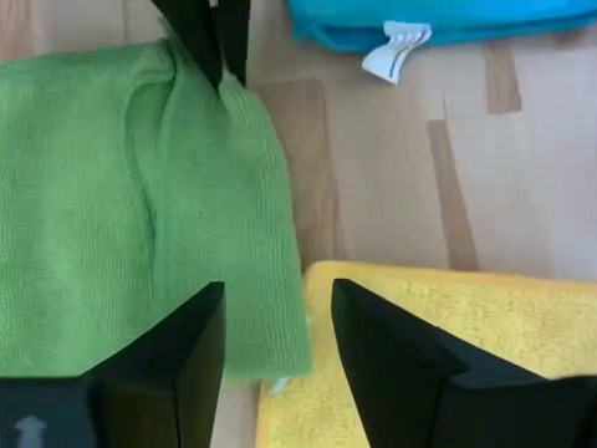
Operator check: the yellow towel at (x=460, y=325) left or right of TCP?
right
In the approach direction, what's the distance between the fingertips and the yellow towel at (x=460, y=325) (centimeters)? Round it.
5 centimeters
